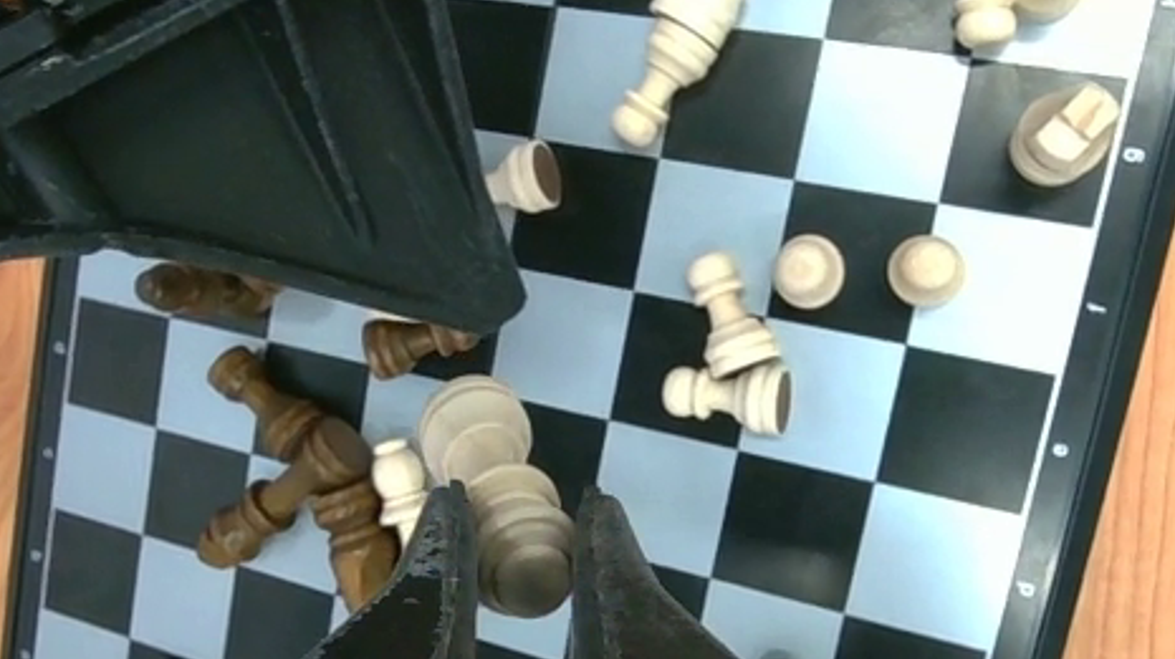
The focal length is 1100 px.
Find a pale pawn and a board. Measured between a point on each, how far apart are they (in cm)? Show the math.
Pale pawn: pixel (741, 344), depth ≈ 23.9 cm
Board: pixel (867, 541), depth ≈ 24.8 cm
Offset in the image plane ≈ 5.4 cm
Depth offset = 24.8 - 23.9 = 0.9 cm
Distance = √(offset in the image plane² + depth offset²) = √(5.4² + 0.9²) = 5.5 cm
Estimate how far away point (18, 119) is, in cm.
13.7
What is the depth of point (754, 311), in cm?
25.2
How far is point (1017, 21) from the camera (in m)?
0.23
